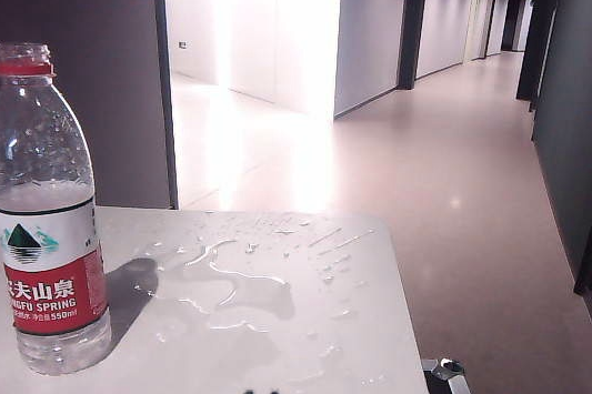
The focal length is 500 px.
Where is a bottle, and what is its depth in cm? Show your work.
Position in the image: (37, 159)
Opposite edges: (17, 43), (71, 371)
Size in the image = √((71 − 17)² + (371 − 43)²) = 332 px
Real size ≈ 22.1 cm
Distance = focal length × real size / size in the image = 500 × 22.1 / 332 = 33.3 cm
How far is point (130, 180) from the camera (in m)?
2.252
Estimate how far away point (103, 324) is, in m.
0.377
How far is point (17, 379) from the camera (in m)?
0.360
